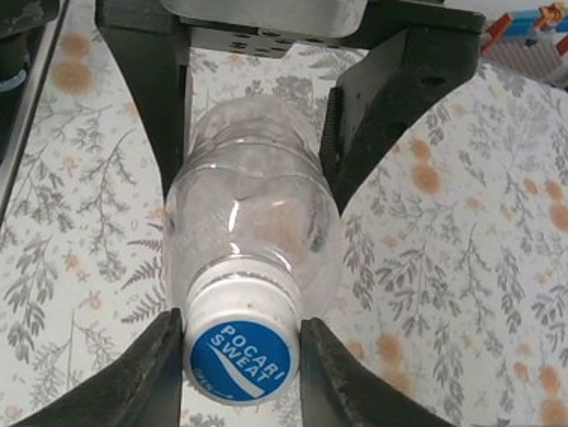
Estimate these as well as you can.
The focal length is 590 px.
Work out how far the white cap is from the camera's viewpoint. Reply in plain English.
The range from the camera to the white cap is 14.2 cm.

